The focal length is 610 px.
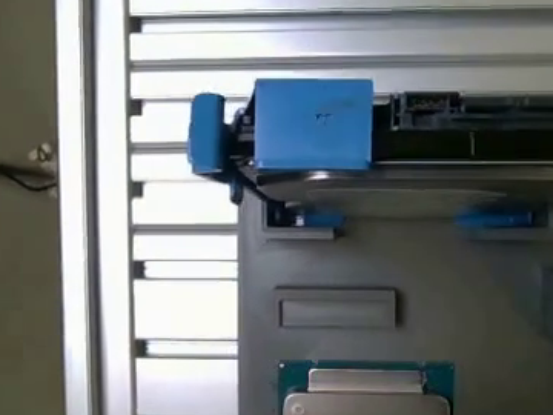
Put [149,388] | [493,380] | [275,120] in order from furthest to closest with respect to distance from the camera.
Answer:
[149,388], [493,380], [275,120]

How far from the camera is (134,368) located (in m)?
0.297

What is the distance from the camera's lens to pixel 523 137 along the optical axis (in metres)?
0.131

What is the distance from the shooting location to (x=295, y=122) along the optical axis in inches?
5.19

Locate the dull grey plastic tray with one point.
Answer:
(472, 309)

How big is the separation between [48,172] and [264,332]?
1.000 meters

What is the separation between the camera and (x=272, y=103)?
0.437 ft

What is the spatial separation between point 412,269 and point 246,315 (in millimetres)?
80

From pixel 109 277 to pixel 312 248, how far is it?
101mm

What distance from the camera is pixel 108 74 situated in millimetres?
304

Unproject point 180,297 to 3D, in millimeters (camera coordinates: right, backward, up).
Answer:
(-46, -296, -44)

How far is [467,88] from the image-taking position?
0.284m

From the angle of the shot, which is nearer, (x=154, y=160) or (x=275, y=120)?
(x=275, y=120)

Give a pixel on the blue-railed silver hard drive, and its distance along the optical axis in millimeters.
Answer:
[518,140], 131 millimeters

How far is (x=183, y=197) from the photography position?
0.298 m

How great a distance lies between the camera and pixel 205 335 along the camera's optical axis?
293mm

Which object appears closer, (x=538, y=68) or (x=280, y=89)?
(x=280, y=89)

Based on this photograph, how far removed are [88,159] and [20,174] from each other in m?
0.966

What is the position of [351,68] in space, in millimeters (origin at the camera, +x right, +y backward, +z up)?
(35, -291, 65)
